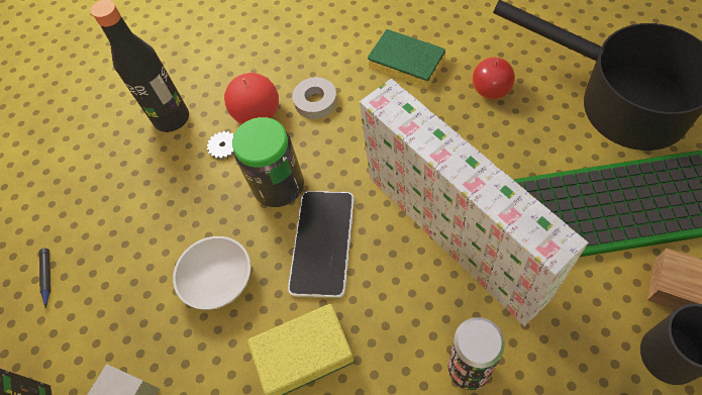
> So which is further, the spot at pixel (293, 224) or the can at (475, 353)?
spot at pixel (293, 224)
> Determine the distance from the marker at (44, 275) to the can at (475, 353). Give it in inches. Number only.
23.5
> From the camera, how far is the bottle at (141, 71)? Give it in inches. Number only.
31.9
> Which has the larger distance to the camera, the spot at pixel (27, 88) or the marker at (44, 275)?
spot at pixel (27, 88)
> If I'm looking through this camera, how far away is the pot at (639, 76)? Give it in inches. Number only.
35.1
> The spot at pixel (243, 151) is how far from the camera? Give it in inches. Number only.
29.4
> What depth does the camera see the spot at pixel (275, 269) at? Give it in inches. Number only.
31.5
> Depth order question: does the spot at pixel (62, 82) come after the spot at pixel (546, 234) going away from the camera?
Yes
